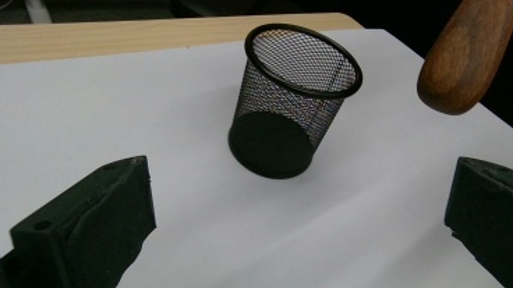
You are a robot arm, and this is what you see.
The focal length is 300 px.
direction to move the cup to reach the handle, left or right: right
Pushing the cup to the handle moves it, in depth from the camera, closer
